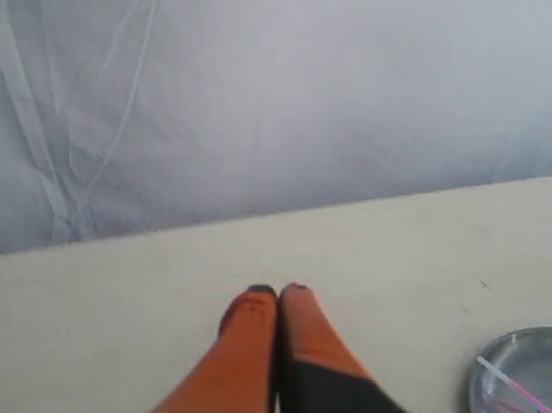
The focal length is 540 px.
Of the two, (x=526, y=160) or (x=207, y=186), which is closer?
(x=207, y=186)

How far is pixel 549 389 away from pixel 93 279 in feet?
1.419

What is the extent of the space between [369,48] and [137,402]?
1.848 ft

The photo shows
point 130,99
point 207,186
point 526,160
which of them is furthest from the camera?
point 526,160

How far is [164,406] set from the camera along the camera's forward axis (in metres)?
0.073

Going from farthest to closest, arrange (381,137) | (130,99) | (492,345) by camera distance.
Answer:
1. (381,137)
2. (130,99)
3. (492,345)

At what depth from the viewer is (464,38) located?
822mm

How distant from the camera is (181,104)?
70.0 centimetres

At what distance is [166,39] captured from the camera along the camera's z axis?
640 mm

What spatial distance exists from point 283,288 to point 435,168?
1.728 ft

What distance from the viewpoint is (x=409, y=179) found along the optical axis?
38.22 inches

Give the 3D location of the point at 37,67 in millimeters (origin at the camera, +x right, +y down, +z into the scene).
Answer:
(-265, -155, 599)

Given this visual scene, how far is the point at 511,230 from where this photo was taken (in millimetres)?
739

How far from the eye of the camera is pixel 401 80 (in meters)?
0.825

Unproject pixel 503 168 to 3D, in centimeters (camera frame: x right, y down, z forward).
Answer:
(44.6, -7.6, 106.6)

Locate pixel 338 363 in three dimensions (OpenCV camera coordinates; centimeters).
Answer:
(1.0, 2.4, 8.5)

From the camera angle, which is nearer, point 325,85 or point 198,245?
point 198,245

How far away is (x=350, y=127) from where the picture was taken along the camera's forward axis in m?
0.845

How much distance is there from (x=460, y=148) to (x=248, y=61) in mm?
466

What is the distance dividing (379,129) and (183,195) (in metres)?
0.331

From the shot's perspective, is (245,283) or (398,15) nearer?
(245,283)

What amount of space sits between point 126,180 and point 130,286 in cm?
23.9

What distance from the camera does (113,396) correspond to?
16.93 inches
